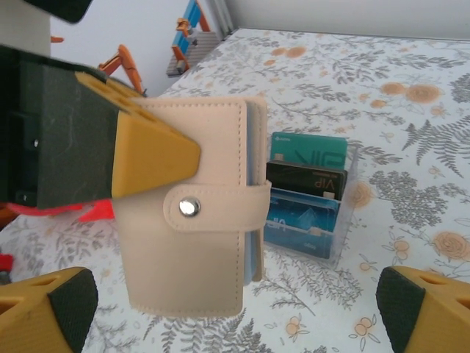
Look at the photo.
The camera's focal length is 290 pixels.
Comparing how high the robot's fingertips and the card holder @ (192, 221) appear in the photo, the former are lower.
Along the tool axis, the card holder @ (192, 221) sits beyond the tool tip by 4.2 centimetres.
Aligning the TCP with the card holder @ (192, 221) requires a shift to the left.
